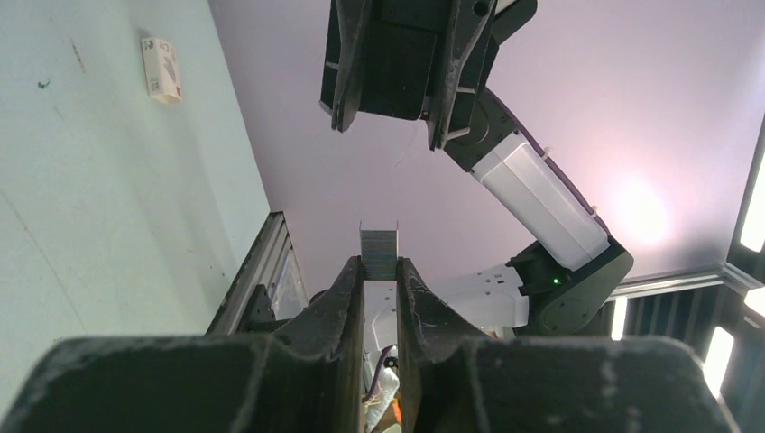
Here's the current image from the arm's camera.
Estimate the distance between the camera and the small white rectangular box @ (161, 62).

35.9 cm

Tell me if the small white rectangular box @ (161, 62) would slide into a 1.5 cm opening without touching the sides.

no

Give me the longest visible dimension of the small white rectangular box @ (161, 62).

5.9 cm

